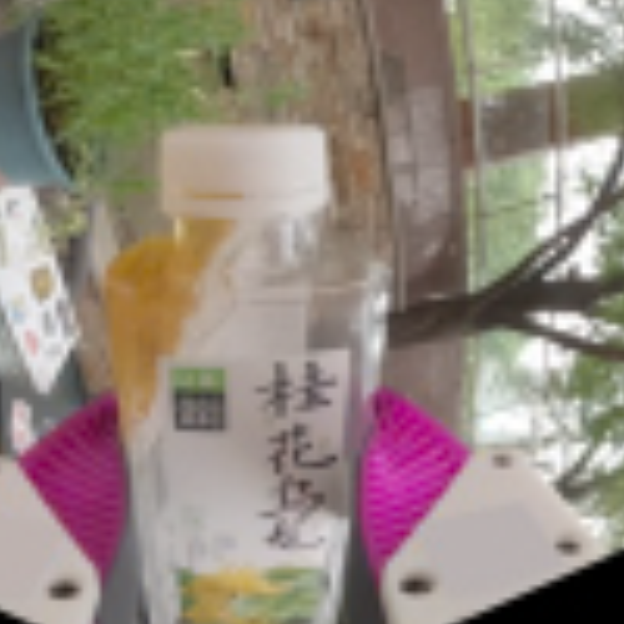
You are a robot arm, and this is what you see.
the spot at pixel 477,34 observed depth (feet) = 10.2
depth of the small printed packet @ 15,271 (feet) = 1.6
depth to the spot at pixel 333,109 (feet) = 10.5
depth order the leafy green plant @ 140,53 vs the spot at pixel 464,265 - farther = spot at pixel 464,265
